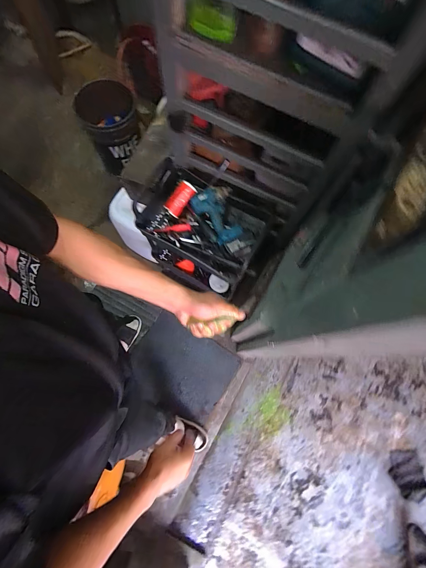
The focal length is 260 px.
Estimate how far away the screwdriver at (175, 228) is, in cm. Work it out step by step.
Opposite edges: (153, 230), (191, 226)
Actual size across the view ≈ 13.3 cm
Size in pixels = √((191 − 153)² + (230 − 226)²) = 38 px
Depth = focal length × actual size ÷ size in pixels = 260 × 13.3 ÷ 38 = 91.0 cm
